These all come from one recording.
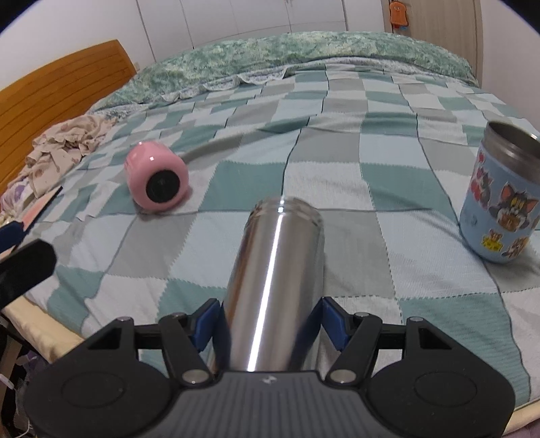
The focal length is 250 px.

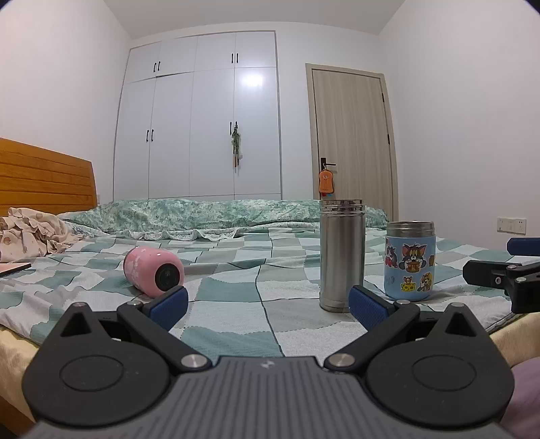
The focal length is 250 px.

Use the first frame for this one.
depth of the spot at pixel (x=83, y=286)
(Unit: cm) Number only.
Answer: 23.4
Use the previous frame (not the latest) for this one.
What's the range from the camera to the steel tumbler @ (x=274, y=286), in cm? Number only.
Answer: 12.1
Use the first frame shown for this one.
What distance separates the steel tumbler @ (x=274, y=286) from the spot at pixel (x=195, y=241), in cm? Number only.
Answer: 16.1
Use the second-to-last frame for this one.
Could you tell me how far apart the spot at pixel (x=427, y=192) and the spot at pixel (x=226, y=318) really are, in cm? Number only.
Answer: 25.6
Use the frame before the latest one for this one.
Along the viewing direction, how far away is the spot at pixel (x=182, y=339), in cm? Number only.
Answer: 7.4
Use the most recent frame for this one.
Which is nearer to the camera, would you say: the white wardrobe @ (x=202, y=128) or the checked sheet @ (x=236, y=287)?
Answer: checked sheet
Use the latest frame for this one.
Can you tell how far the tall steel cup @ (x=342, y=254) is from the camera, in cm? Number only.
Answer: 30.9
